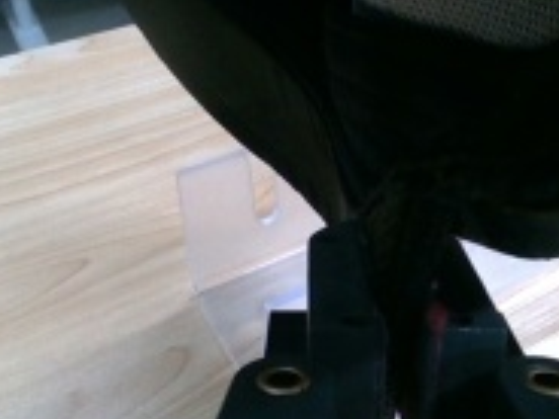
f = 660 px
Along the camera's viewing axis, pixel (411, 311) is 0.088 metres out.
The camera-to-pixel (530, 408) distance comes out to 0.068 metres.
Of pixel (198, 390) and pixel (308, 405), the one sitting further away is pixel (198, 390).
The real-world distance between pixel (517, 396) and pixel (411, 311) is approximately 0.021 metres.
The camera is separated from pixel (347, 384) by 0.080 metres.
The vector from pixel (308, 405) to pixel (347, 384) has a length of 0.012 metres.
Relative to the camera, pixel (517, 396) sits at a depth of 0.070 metres.
